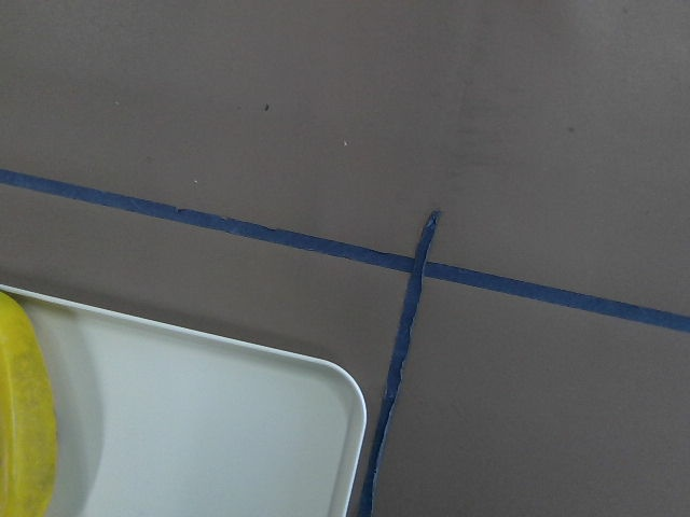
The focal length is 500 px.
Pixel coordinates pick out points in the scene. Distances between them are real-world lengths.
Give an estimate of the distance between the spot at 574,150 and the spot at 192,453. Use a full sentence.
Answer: A straight line from the spot at 574,150 to the spot at 192,453 would be 31.5 cm long.
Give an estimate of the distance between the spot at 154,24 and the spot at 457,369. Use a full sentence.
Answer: A straight line from the spot at 154,24 to the spot at 457,369 would be 31.9 cm long.
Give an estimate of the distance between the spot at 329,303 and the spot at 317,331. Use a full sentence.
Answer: A straight line from the spot at 329,303 to the spot at 317,331 would be 2.0 cm long.
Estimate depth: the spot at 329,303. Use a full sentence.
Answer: From the lens, the spot at 329,303 is about 32.7 cm away.
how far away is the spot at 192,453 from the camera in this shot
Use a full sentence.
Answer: The camera sees the spot at 192,453 at a depth of 31.9 cm.
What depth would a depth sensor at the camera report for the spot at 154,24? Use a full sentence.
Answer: In camera coordinates, the spot at 154,24 has a depth of 35.8 cm.
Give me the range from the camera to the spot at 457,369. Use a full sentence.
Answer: From the viewpoint of this photo, the spot at 457,369 is 31.7 cm away.
